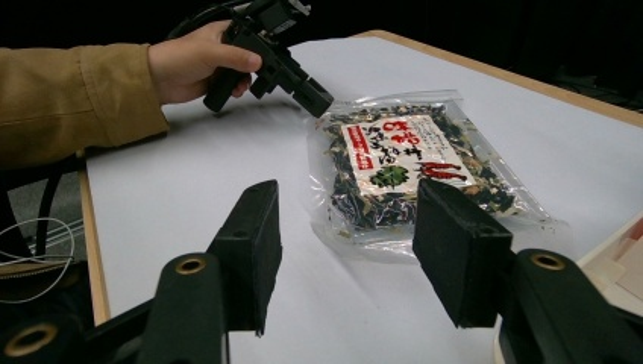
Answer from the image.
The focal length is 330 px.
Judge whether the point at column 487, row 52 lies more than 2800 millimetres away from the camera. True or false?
false

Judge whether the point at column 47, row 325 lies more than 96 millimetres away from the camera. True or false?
false

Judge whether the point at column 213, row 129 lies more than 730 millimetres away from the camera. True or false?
false

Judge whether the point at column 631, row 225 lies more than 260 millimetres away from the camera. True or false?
false

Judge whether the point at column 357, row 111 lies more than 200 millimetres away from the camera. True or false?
true

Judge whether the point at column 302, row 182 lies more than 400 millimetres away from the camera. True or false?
false

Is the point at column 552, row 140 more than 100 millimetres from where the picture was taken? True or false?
true

